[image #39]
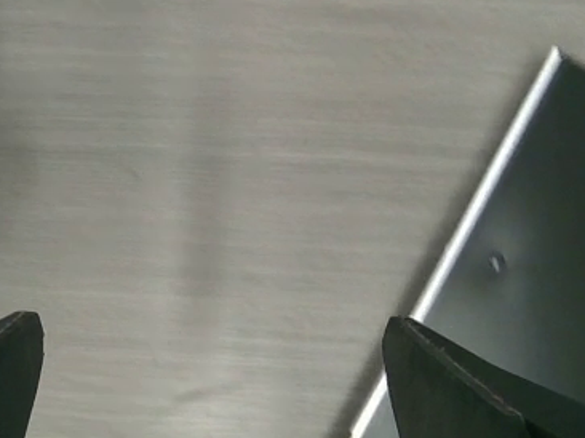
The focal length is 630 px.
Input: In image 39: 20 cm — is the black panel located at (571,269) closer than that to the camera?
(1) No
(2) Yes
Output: 1
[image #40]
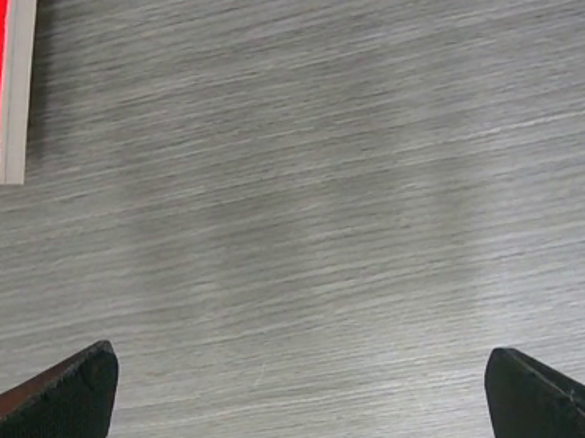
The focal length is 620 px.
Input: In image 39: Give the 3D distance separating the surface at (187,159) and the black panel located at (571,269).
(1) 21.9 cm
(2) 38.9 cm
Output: 1
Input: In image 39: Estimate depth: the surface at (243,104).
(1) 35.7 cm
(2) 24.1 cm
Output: 1
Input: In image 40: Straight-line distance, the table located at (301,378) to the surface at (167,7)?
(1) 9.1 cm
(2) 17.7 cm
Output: 2
